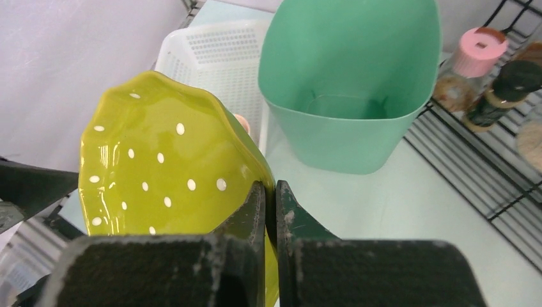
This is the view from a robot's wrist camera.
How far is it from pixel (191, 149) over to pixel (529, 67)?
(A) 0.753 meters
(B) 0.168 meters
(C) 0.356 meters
(C)
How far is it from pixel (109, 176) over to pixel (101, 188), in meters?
0.012 meters
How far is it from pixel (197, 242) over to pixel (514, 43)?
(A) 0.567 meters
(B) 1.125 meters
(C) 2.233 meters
(A)
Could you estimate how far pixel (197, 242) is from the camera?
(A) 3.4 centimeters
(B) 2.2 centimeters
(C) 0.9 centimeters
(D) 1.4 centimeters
(A)
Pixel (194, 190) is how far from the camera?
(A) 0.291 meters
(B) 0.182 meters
(B)
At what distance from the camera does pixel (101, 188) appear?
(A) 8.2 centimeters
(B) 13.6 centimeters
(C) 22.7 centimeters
(C)
